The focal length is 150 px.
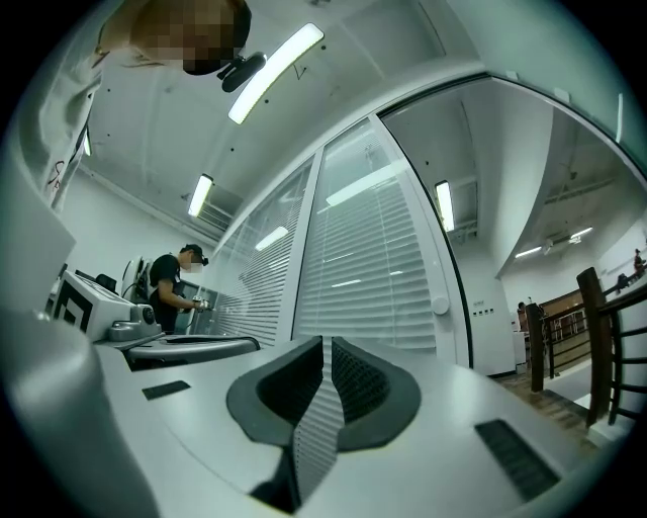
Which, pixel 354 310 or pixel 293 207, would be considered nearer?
pixel 354 310

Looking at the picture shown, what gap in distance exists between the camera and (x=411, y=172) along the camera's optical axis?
1.231 ft

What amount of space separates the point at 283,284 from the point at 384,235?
41.1 centimetres

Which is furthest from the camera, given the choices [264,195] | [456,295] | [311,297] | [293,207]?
[264,195]

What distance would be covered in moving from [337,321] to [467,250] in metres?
4.20

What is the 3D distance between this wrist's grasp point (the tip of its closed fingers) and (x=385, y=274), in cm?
28.1

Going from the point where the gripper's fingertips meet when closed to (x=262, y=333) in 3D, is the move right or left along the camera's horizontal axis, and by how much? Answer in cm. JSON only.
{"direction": "left", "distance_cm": 25.1}

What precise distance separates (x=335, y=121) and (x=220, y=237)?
12.051 ft

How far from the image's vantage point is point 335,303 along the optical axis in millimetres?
408

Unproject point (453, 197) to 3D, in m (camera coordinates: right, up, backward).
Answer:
(2.539, 1.280, -2.367)

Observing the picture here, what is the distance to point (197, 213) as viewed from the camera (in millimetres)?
2262

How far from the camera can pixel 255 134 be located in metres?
1.84

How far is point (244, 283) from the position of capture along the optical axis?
0.90 metres

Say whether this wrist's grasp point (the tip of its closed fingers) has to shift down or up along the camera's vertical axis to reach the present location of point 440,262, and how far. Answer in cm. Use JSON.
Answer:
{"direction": "up", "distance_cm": 5.2}

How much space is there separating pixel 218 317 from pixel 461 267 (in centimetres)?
445.4

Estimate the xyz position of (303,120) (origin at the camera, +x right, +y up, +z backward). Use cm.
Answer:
(-32.8, 206.1, -173.0)

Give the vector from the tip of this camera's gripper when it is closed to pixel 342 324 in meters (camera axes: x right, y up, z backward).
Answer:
(0.048, -0.107, -0.263)

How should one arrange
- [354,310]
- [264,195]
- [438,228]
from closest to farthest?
[438,228] < [354,310] < [264,195]

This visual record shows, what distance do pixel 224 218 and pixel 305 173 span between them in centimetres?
325.5

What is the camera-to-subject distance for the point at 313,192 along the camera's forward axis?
73.2 cm

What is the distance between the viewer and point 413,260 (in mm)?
307

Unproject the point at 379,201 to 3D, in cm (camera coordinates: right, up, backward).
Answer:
(16.6, 18.6, -43.7)

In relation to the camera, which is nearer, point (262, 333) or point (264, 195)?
point (262, 333)

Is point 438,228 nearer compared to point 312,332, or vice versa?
point 438,228

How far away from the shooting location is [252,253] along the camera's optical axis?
1.02 metres

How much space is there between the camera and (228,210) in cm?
325.0

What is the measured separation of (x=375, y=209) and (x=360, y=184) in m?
0.17
